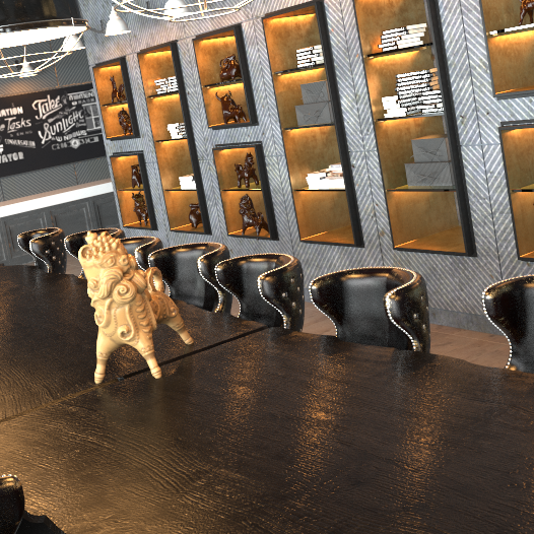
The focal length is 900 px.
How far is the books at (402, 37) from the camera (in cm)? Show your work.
Endpoints: (381, 39), (422, 38)
True size ≈ 27.7 cm
Size in the image = √((422 − 381)² + (39 − 38)²) = 41 px
Depth = focal length × true size ÷ size in the image = 900 × 27.7 ÷ 41 = 608.0 cm
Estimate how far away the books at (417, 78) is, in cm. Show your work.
Endpoints: (396, 79), (438, 79)
True size ≈ 28.5 cm
Size in the image = 438 − 396 = 42 px
Depth = focal length × true size ÷ size in the image = 900 × 28.5 ÷ 42 = 610.7 cm
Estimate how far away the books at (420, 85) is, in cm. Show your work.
Endpoints: (396, 86), (438, 84)
True size ≈ 28.2 cm
Size in the image = √((438 − 396)² + (86 − 84)²) = 42 px
Depth = focal length × true size ÷ size in the image = 900 × 28.2 ÷ 42 = 604.3 cm
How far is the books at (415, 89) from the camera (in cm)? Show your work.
Endpoints: (396, 88), (440, 92)
True size ≈ 29.7 cm
Size in the image = √((440 − 396)² + (92 − 88)²) = 44 px
Depth = focal length × true size ÷ size in the image = 900 × 29.7 ÷ 44 = 607.5 cm
